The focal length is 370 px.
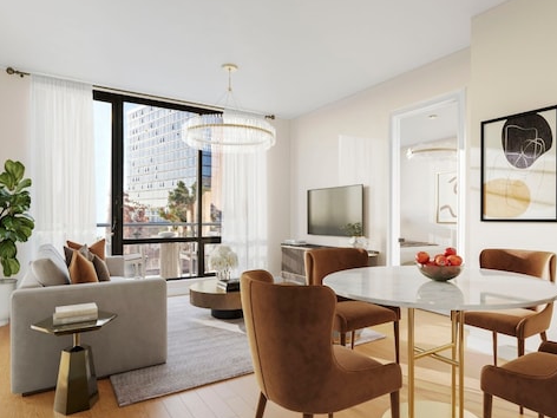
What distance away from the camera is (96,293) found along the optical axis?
259 cm

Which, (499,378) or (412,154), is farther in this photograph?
(412,154)

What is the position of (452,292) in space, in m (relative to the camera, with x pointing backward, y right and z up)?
(-1.57, 0.76, -0.36)

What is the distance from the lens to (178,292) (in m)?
5.59

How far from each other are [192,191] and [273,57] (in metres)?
2.65

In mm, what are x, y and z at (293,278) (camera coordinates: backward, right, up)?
(-5883, 242, -1096)

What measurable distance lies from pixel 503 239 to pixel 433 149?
142 inches

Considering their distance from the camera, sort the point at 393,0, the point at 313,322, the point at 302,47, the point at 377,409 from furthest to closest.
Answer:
the point at 302,47 > the point at 393,0 > the point at 377,409 > the point at 313,322

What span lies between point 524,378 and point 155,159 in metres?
5.31

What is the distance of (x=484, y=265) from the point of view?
2.59 metres

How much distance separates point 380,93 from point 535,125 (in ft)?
7.88

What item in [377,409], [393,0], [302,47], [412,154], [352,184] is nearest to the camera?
[377,409]

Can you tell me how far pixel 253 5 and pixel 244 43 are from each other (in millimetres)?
671

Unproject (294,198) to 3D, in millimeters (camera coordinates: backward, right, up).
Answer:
(-6612, 293, 173)

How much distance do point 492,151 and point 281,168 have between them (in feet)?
13.1

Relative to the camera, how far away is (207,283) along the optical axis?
13.6ft

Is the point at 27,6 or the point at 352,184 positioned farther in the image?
the point at 352,184

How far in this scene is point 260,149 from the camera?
456 cm

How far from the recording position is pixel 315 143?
240 inches

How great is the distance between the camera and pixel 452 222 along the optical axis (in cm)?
728

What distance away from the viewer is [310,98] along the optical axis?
556cm

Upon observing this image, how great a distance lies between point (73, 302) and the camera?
8.25ft

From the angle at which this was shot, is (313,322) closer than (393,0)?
Yes
